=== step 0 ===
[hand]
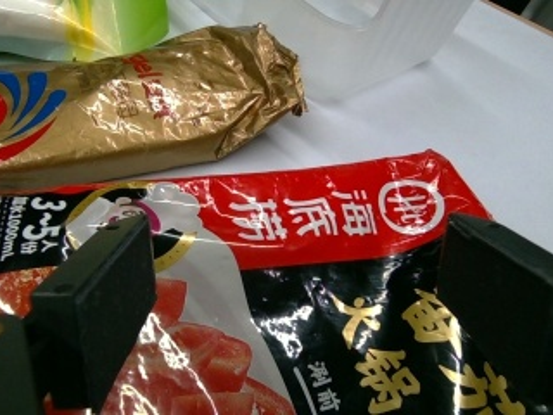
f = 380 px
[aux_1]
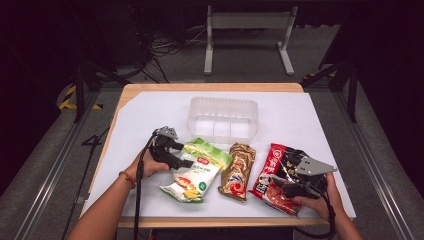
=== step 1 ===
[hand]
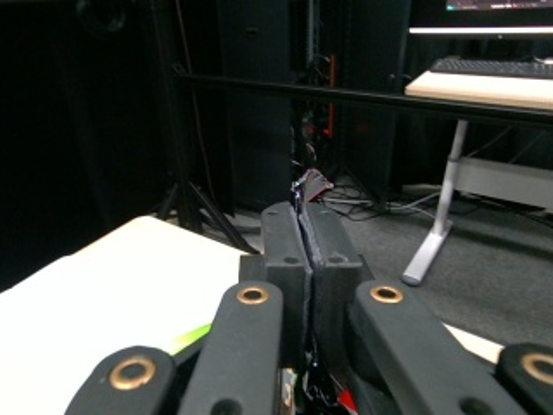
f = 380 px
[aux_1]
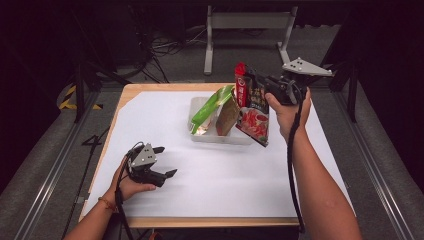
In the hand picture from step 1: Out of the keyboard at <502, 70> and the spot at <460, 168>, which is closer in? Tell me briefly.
Should be the keyboard at <502, 70>.
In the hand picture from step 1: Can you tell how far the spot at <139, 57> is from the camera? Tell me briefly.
Roughly 1363 millimetres from the viewpoint.
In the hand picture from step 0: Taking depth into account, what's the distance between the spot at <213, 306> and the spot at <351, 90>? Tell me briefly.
Roughly 171 millimetres.
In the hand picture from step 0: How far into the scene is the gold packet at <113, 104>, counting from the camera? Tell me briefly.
Depth: 161 millimetres.
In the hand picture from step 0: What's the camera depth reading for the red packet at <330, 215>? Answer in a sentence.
It's roughly 141 millimetres from the lens.
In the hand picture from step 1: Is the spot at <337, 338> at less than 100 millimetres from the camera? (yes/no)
yes
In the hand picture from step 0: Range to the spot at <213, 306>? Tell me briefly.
Maybe 113 millimetres.
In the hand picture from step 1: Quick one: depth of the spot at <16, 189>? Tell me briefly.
Roughly 1140 millimetres.
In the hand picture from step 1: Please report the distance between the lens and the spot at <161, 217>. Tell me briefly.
1522 millimetres.
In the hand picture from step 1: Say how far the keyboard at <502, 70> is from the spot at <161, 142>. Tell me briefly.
Approximately 1260 millimetres.
